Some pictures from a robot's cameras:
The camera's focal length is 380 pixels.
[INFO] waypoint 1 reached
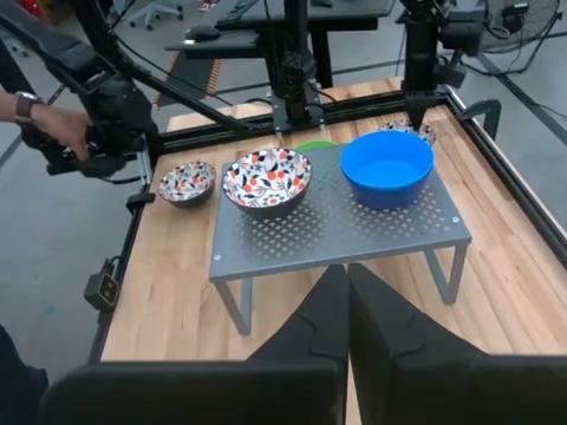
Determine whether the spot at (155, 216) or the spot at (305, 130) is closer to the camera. The spot at (155, 216)
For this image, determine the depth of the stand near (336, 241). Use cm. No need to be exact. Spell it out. Forty-seven centimetres
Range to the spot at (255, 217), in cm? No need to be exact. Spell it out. Fifty-two centimetres
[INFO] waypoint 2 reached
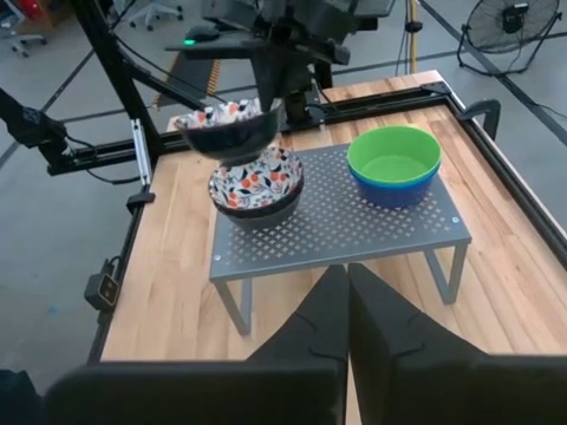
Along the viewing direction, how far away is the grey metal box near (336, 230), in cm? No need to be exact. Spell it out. Forty-nine centimetres
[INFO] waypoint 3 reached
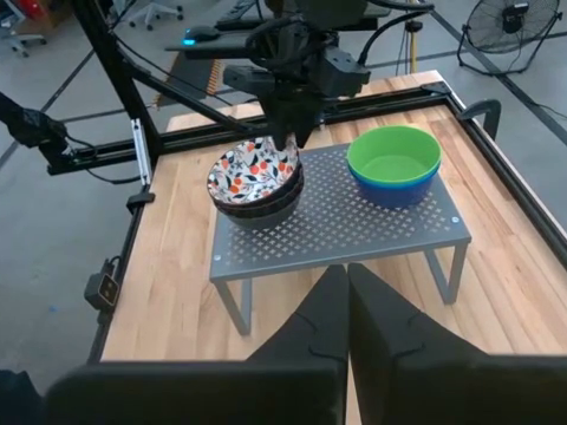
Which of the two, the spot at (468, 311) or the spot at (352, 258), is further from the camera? The spot at (468, 311)
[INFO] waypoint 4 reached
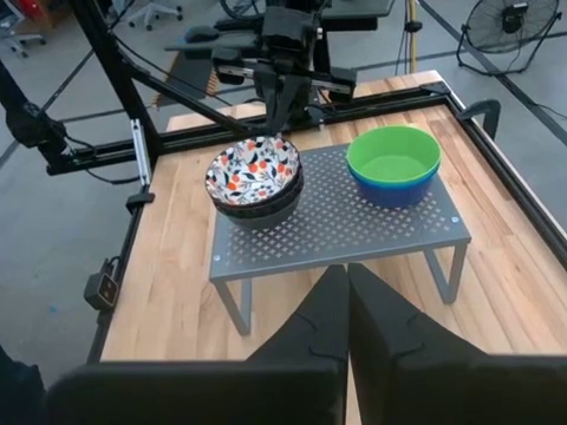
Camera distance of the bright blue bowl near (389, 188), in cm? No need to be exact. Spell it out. Forty-five centimetres
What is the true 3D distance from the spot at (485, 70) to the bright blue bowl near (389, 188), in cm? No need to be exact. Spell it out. Two hundred sixty-six centimetres
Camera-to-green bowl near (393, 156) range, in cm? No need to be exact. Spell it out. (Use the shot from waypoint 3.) Fifty-one centimetres
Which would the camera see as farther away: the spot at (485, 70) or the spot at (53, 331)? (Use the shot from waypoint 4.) The spot at (485, 70)
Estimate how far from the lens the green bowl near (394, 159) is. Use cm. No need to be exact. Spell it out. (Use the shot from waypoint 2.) Fifty-one centimetres
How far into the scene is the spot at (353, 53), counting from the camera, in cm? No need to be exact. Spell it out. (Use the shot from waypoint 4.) Three hundred centimetres
